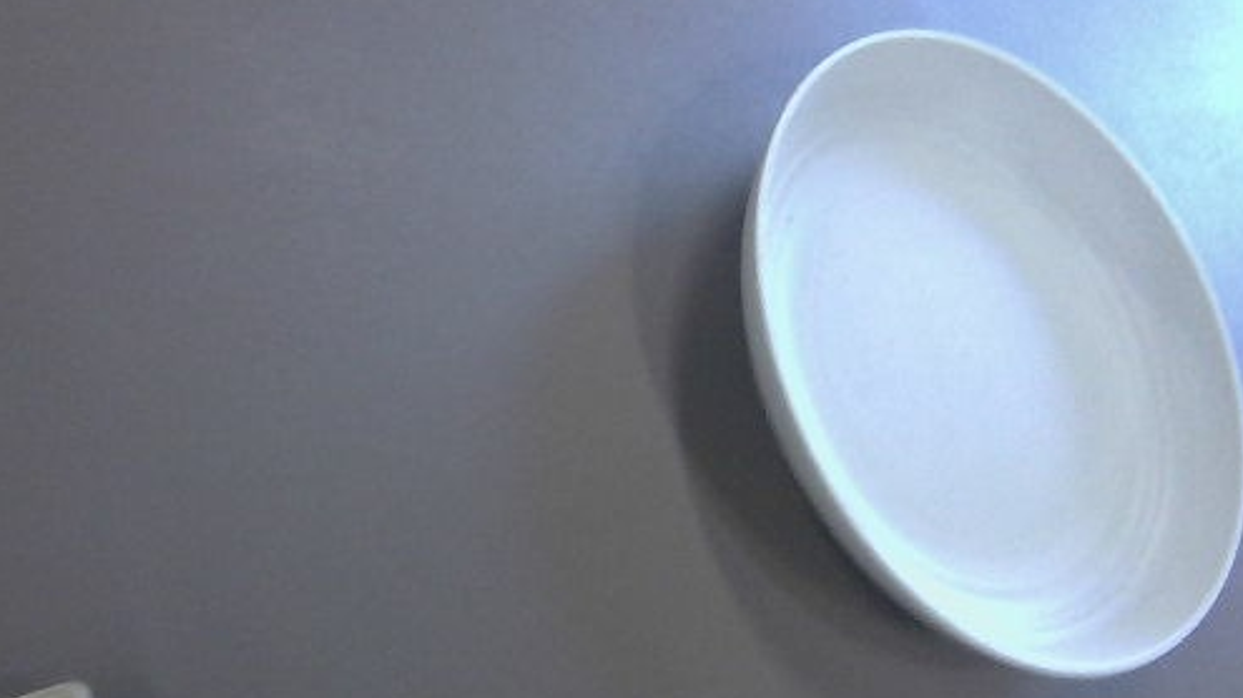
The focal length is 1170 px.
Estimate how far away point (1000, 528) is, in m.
0.351
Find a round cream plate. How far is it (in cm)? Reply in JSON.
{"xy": [1000, 355], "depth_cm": 37.4}
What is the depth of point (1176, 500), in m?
0.370
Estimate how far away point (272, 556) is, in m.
0.258
